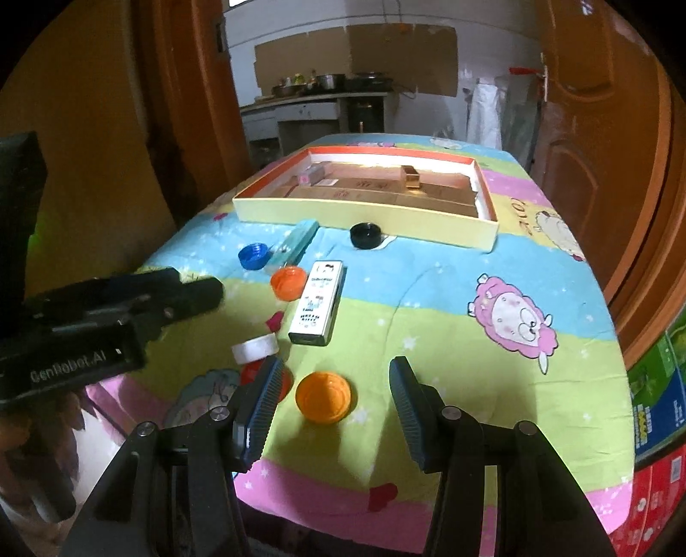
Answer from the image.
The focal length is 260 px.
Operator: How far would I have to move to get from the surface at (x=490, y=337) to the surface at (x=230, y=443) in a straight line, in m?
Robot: It comes to 0.170 m.
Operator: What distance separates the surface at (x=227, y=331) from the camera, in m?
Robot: Depth: 0.189 m.
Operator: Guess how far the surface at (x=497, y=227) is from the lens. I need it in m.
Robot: It's about 0.206 m away.
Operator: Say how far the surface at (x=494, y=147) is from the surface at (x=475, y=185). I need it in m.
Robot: approx 1.289 m
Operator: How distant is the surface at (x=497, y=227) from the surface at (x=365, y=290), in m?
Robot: It's about 0.137 m.
